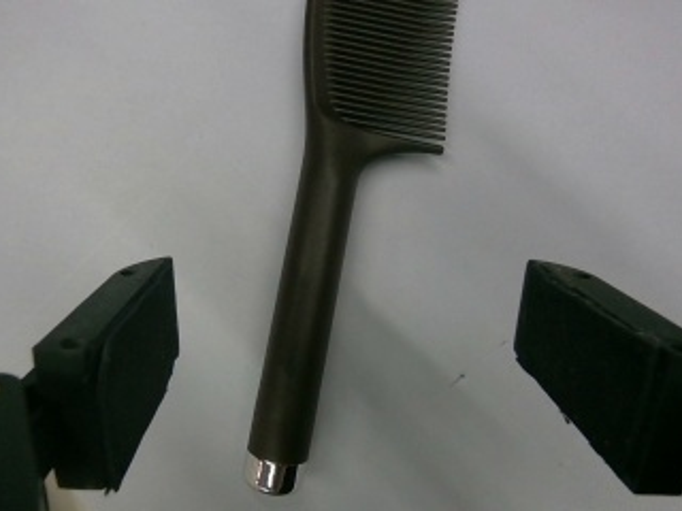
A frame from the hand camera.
Q1. What is the longest dimension of the handle? In millimetres, please. Number only.
A1. 98

Q2. Give your best guess for how wide the handle is. In millimetres, please. Number only.
A2. 18

Q3. If I'm looking through this camera, how far away is the handle? In millimetres, please. Number only.
A3. 149

Q4. Based on this photo, what's the distance between the thin comb at pixel <386, 37> and the handle at pixel <331, 173>? In millimetres, please. Number only.
A4. 52

